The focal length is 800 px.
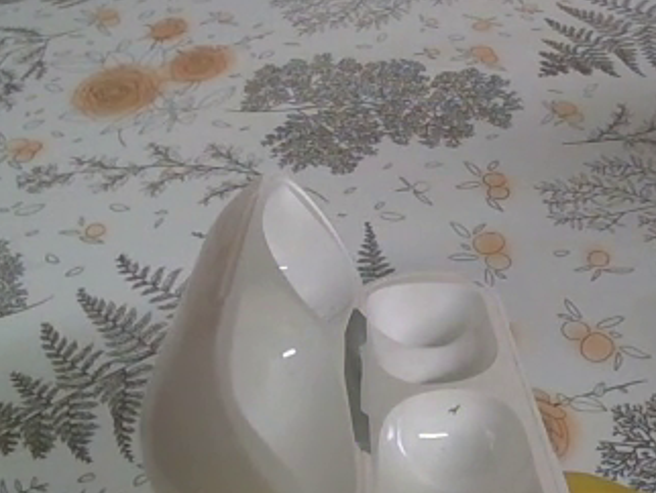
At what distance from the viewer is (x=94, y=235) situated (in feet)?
1.086

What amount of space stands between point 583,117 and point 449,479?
0.312 meters

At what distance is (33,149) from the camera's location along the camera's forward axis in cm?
37.2

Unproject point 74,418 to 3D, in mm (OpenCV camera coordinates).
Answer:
(-82, 56, 274)

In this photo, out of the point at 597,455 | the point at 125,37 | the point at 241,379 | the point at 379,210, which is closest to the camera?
the point at 241,379

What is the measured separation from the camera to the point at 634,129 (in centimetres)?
35.0

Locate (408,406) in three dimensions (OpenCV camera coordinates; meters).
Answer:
(0.009, 0.017, 0.084)

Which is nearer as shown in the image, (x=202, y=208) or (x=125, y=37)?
(x=202, y=208)

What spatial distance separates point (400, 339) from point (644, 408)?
0.181 m

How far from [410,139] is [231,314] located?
29.2 cm

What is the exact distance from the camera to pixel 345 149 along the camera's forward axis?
355mm

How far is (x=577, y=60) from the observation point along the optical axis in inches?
15.34

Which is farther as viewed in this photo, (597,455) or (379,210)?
(379,210)

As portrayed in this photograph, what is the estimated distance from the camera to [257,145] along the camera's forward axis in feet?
1.187

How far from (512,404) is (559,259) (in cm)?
22.9

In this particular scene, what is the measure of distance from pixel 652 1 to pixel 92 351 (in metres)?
0.343

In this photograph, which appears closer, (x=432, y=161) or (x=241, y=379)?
(x=241, y=379)

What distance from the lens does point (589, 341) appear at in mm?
274

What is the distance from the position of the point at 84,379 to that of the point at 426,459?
0.225m

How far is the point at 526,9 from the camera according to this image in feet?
1.392

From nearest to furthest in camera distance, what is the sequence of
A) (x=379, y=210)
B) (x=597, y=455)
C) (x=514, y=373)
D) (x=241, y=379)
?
(x=241, y=379), (x=514, y=373), (x=597, y=455), (x=379, y=210)

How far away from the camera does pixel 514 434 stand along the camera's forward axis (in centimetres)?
8.0

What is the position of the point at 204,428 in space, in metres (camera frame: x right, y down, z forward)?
(-0.009, 0.014, 0.062)
